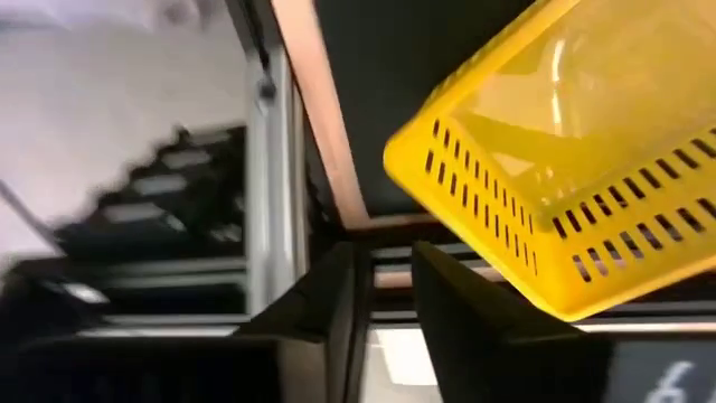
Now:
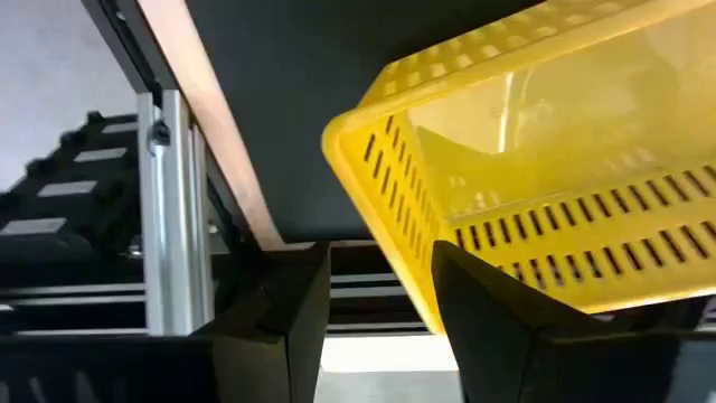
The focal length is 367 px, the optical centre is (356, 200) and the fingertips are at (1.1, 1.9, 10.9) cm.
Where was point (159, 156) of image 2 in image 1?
[265, 116]
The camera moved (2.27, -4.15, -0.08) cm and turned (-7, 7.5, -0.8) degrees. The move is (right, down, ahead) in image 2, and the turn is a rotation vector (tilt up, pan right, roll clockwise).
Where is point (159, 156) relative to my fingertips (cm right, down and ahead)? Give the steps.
In image 1: (265, 116)
Lens distortion: small
With the camera's turn undone = (265, 116) rotated by (7, -7.5, 0.8) degrees = (209, 61)
Parallax in y = 61 − 156 = -95 px
Pixels from centre = 61 − 200 = -139 px
Depth = (focal length × move down − pixels from centre × move ahead) ÷ parallax = (367 × (-4.15) − (-139) × (-0.08)) ÷ (-95) = (-1523.05 − 11.12) ÷ (-95) = -1534.17 ÷ (-95) = 16.1 cm
Right of the camera ≈ -8.8 cm
Down from the camera ≈ -2.0 cm
From the fingertips = (right, down, depth) − fingertips = (-8.8, -2.0, 16.1) − (1.1, 1.9, 10.9) = (-9.9, -3.9, 5.2) cm
Would closing now pinch that exact spot? no
